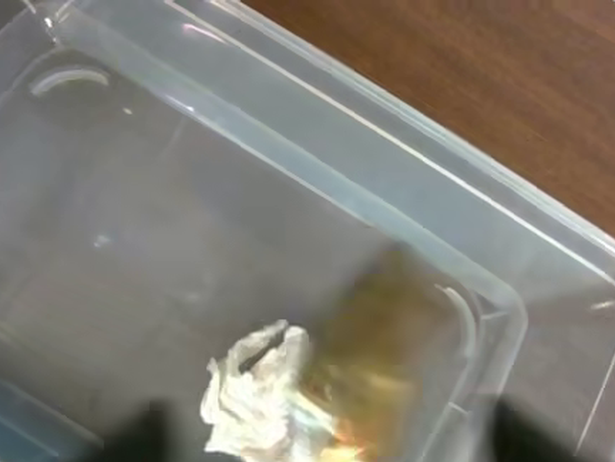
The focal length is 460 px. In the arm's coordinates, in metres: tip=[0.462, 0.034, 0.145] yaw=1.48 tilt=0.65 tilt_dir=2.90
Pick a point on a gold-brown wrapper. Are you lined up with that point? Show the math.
Gold-brown wrapper: pixel (375, 362)
Spot straight below the gripper: (299, 379)
Offset right in the picture ~ 0.042 m
Offset up in the picture ~ 0.007 m
Picture right, in the arm's axes = (cos(yaw), sin(yaw)) = (cos(1.48), sin(1.48)) = (0.091, 0.996)
Picture up, in the arm's axes = (-sin(yaw), cos(yaw)) = (-0.996, 0.091)
Move = offset right * picture right + offset up * picture up = 0.042 * (0.091, 0.996) + 0.007 * (-0.996, 0.091) = (-0.003, 0.042) m
Goal = tip + move = (0.462, 0.034) + (-0.003, 0.042) = (0.459, 0.076) m
Length of the move = sqrt((-0.003)**2 + 0.042**2) = 0.042 m
Lined up (within 0.02 m)? 0.042 >= 0.02, so no
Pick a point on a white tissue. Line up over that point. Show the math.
White tissue: pixel (249, 407)
Spot straight below the gripper: (299, 379)
Offset right in the picture ~ -0.023 m
Offset up in the picture ~ -0.012 m
Picture right, in the arm's axes = (cos(yaw), sin(yaw)) = (cos(1.48), sin(1.48)) = (0.091, 0.996)
Picture up, in the arm's axes = (-sin(yaw), cos(yaw)) = (-0.996, 0.091)
Move = offset right * picture right + offset up * picture up = -0.023 * (0.091, 0.996) + (-0.012) * (-0.996, 0.091) = (0.010, -0.024) m
Goal = tip + move = (0.462, 0.034) + (0.010, -0.024) = (0.472, 0.010) m
Length of the move = sqrt(0.010**2 + (-0.024)**2) = 0.026 m
Lined up to begin with (within 0.02 m)? 0.026 >= 0.02, so no
